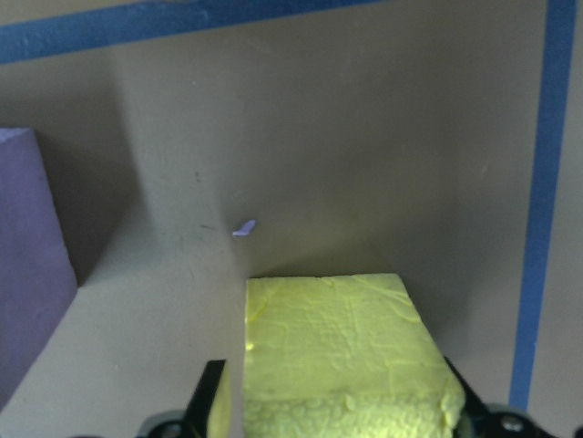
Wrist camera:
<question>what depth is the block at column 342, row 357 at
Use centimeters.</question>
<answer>12.0 cm</answer>
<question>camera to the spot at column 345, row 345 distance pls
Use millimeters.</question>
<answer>125 mm</answer>
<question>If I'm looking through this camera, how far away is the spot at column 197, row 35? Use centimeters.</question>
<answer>12.7 cm</answer>
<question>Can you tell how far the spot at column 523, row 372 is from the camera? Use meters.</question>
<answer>0.196 m</answer>
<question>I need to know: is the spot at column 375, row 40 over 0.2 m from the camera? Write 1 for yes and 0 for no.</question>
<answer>0</answer>
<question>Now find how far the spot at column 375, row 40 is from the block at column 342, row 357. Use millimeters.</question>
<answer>97 mm</answer>
